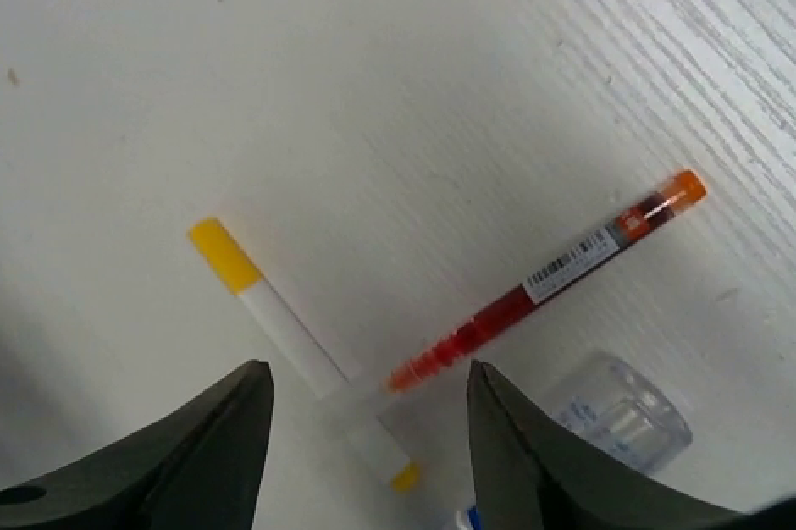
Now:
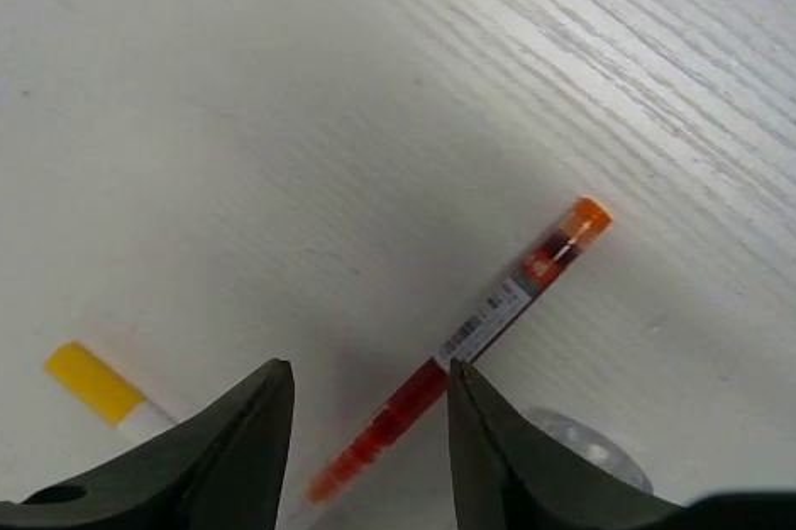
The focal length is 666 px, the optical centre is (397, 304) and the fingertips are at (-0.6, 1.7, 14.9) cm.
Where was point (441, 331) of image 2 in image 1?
[534, 262]
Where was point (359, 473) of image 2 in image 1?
[437, 373]
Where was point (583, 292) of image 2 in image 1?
[666, 252]
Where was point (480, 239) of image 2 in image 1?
[584, 189]
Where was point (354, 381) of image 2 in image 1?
[447, 294]
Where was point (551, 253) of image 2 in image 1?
[645, 211]
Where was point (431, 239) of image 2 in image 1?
[540, 182]
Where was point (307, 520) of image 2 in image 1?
[378, 407]
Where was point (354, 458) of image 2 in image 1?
[435, 358]
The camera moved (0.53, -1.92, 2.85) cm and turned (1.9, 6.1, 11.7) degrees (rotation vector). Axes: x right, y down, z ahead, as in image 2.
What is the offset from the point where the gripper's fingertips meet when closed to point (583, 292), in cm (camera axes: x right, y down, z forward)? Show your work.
In image 1: (666, 252)
Lens distortion: small
Without the rotation = (666, 252) rotated by (-1.9, -6.1, -11.7) degrees = (573, 231)
Parallax in y = 231 - 292 = -61 px
Pixels from centre = 231 - 304 = -73 px
Depth = (focal length * move down - pixels from centre * move ahead) / parallax = (666 * (-1.92) - (-73) * 2.85) / (-61) = (-1278.72 - (-208.05)) / (-61) = -1070.67 / (-61) = 17.6 cm
Right of the camera = (x - centre x) * depth / focal length = (583 - 397) * 17.6 / 666 = 4.9 cm
Down from the camera = (y - centre y) * depth / focal length = (292 - 304) * 17.6 / 666 = -0.3 cm
Offset = (right, down, depth) - fingertips = (4.9, -0.3, 17.6) - (-0.6, 1.7, 14.9) = (5.5, -2.0, 2.7) cm
Would the fingertips close on that exact spot? no
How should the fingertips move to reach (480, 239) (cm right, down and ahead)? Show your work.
In image 1: (584, 189)
Lens distortion: small
Without the rotation = (584, 189) rotated by (-1.9, -6.1, -11.7) degrees = (485, 186)
Parallax in y = 186 - 239 = -53 px
Pixels from centre = 186 - 304 = -118 px
Depth = (focal length * move down - pixels from centre * move ahead) / parallax = (666 * (-1.92) - (-118) * 2.85) / (-53) = (-1278.72 - (-336.3)) / (-53) = -942.42 / (-53) = 17.8 cm
Right of the camera = (x - centre x) * depth / focal length = (480 - 397) * 17.8 / 666 = 2.2 cm
Down from the camera = (y - centre y) * depth / focal length = (239 - 304) * 17.8 / 666 = -1.7 cm
Offset = (right, down, depth) - fingertips = (2.2, -1.7, 17.8) - (-0.6, 1.7, 14.9) = (2.8, -3.4, 2.9) cm
Would the fingertips close on that exact spot? no
